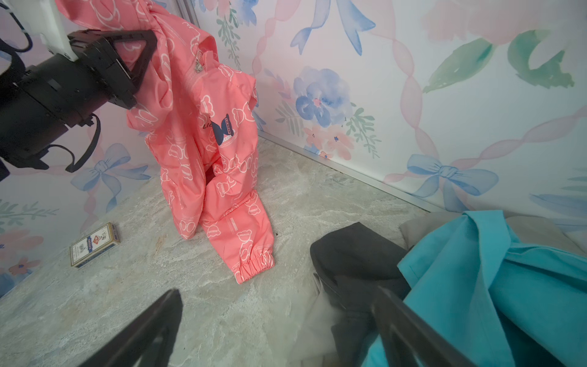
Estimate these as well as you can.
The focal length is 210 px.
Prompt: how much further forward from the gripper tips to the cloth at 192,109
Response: 31.9 cm

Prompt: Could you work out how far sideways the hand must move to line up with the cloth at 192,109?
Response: 14.6 cm left

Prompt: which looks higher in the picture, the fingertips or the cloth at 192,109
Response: the cloth at 192,109

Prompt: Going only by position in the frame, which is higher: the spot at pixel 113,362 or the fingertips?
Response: the fingertips

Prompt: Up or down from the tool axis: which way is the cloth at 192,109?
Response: up

